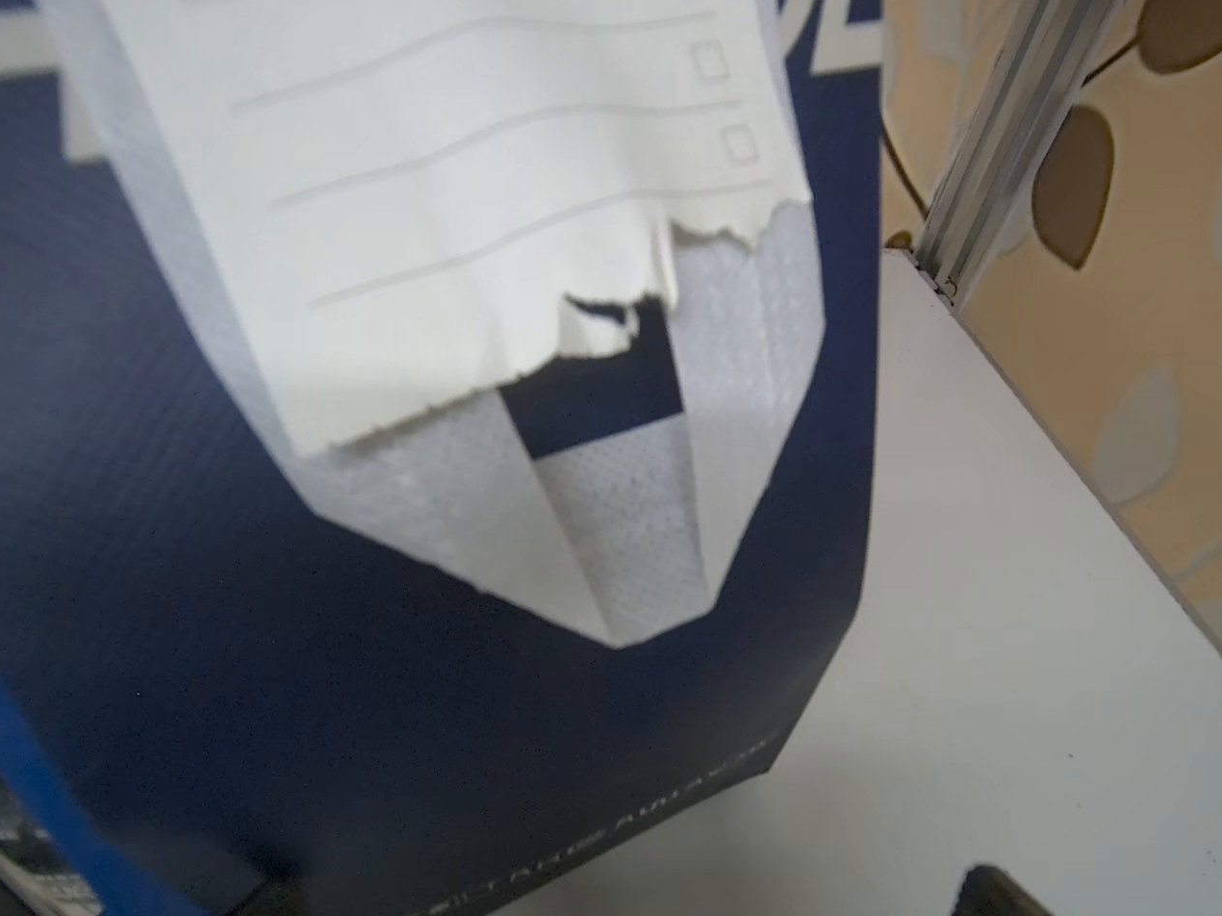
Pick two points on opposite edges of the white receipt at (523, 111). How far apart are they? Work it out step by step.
True size ≈ 6.5 cm
Opposite edges: (197, 220), (761, 32)
Apparent size = √((761 − 197)² + (220 − 32)²) = 595 px
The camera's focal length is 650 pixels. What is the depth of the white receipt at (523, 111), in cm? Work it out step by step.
Distance = focal length × true size ÷ apparent size = 650 × 6.5 ÷ 595 = 7.1 cm
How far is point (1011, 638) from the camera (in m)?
0.255
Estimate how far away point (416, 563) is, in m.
0.078
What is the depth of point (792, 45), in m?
0.078
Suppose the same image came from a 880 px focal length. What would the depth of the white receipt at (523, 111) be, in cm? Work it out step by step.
Distance = focal length × true size ÷ apparent size = 880 × 6.5 ÷ 595 = 9.6 cm
